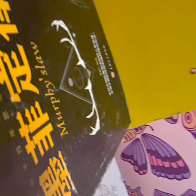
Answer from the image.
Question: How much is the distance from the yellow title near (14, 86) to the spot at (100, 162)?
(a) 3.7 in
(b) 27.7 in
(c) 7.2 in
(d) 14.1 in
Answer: a

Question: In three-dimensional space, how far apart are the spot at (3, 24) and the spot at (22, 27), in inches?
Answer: 0.6 in

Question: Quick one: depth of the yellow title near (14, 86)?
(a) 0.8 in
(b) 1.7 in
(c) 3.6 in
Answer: c

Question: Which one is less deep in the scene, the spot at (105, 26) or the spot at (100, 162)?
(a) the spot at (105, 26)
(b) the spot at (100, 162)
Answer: b

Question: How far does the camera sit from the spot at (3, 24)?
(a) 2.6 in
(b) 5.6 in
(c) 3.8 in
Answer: c

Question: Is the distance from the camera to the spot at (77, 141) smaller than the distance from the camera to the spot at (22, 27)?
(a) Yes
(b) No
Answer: b

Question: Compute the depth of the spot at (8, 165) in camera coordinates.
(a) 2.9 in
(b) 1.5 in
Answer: a

